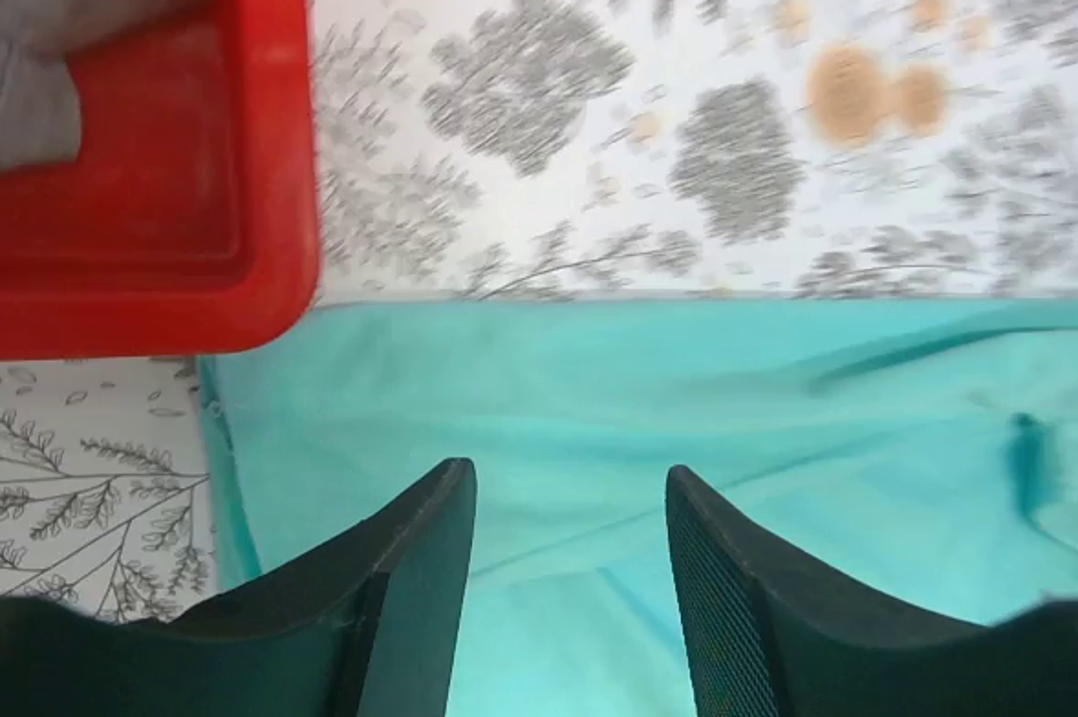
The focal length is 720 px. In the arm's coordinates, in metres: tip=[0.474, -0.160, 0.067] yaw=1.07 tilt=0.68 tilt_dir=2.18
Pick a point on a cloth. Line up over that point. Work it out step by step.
Cloth: at (970, 456)
Where the gripper would land: (503, 408)
Offset right in the image ≈ 0.167 m
Offset up in the image ≈ -0.032 m
Image right, in the arm's axes = (cos(yaw), sin(yaw)) = (cos(1.07), sin(1.07)) = (0.480, 0.877)
Image up, in the arm's axes = (-sin(yaw), cos(yaw)) = (-0.877, 0.480)
Move = offset right × image right + offset up × image up = 0.167 × (0.480, 0.877) + (-0.032) × (-0.877, 0.480) = (0.108, 0.131) m
Target = tip + move = (0.474, -0.160) + (0.108, 0.131) = (0.582, -0.029) m
Length of the move = √(0.108² + 0.131²) = 0.170 m
Already lined up (within 0.02 m)? 0.170 ≥ 0.02, so no
